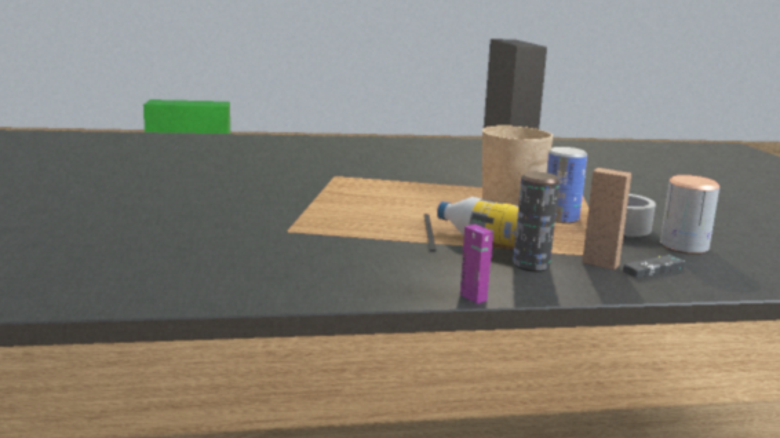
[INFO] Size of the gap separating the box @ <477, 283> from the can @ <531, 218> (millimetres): 116 millimeters
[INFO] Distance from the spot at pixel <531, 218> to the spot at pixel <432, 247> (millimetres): 168 millimeters
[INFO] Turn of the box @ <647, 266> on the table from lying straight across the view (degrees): 28°
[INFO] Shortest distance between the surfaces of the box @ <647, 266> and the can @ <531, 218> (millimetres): 104 millimeters
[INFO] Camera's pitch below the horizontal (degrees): 18°
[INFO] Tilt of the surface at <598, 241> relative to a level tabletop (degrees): 90°
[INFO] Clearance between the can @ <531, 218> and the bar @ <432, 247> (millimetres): 116 millimeters
